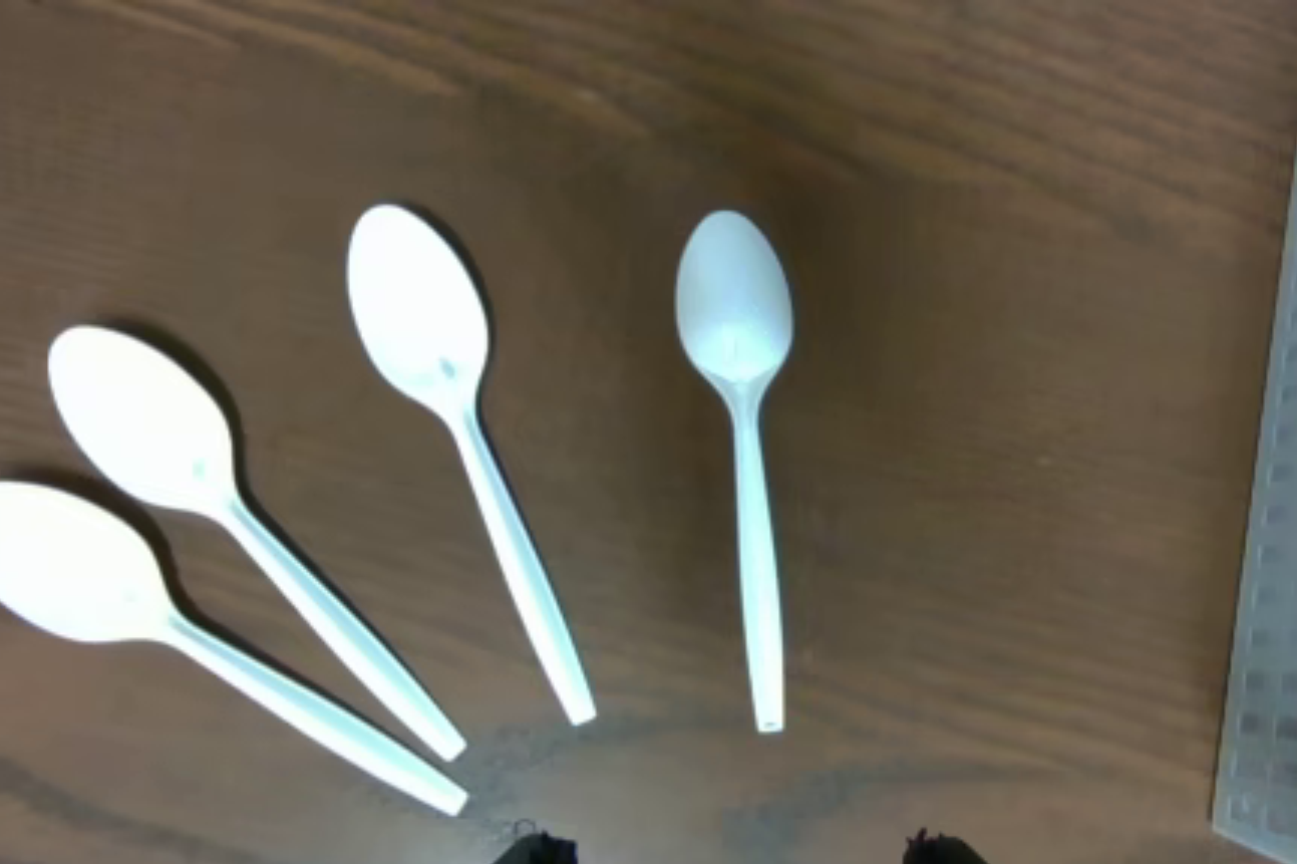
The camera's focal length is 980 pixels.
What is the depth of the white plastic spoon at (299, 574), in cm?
29.5
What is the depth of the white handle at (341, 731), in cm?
29.1
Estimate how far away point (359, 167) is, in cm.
31.5
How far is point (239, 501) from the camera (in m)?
0.30
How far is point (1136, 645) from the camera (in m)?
0.32
